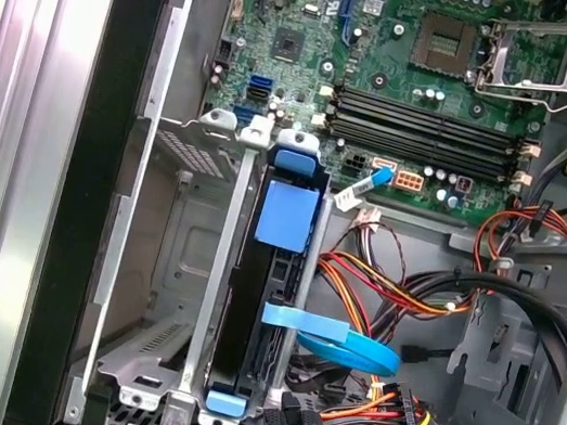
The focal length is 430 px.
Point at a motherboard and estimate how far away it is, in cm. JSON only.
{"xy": [372, 75], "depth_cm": 31.2}
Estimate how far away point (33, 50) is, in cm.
33.3
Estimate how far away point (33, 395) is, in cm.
16.6
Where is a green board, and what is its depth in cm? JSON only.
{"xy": [382, 52], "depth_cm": 31.1}
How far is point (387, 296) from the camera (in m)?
0.269
